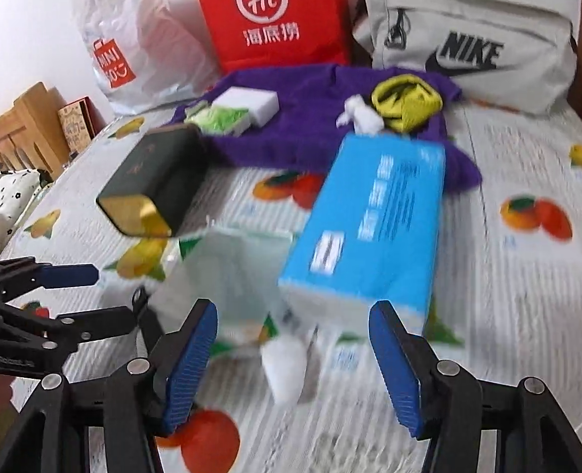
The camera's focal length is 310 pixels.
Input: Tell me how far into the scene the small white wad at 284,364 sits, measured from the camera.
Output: About 7.1 inches.
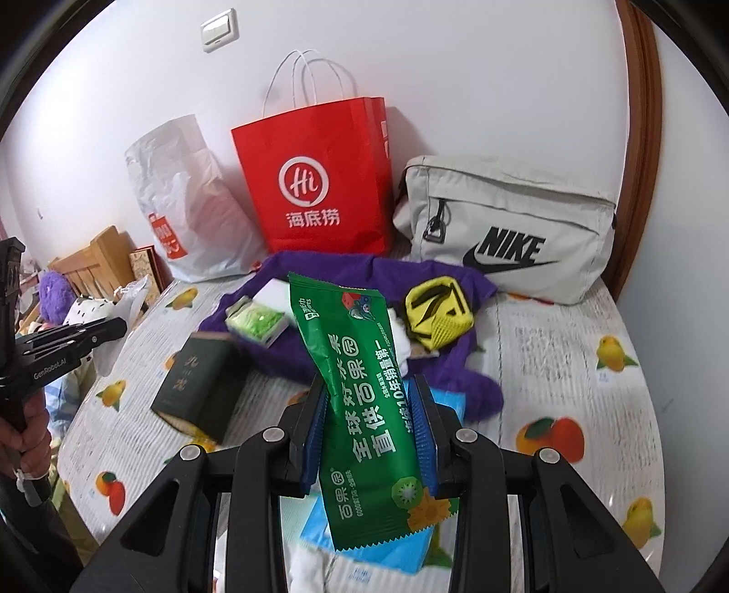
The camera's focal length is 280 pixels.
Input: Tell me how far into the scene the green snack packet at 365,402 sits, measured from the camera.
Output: About 4.0 inches.
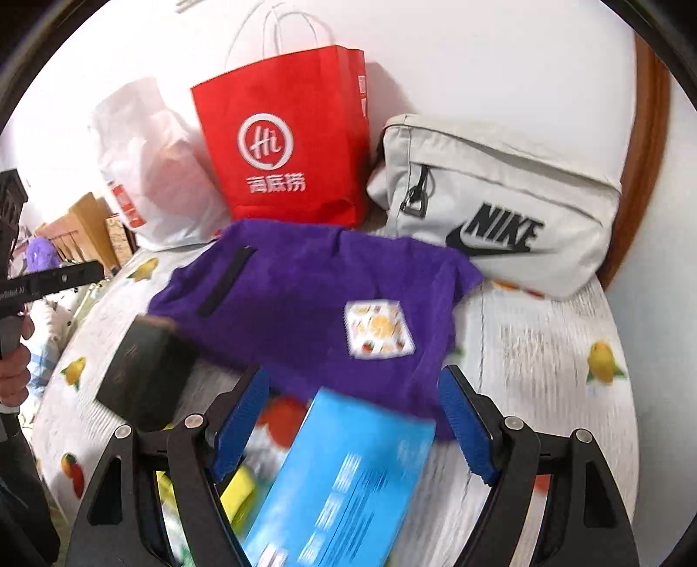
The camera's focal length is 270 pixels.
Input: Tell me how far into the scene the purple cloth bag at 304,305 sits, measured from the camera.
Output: About 12.1 inches.
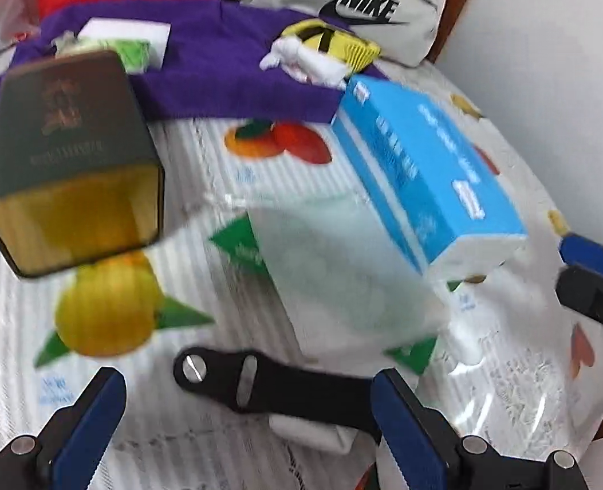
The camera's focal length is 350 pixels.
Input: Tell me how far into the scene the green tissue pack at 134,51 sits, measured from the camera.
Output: About 8.6 inches.
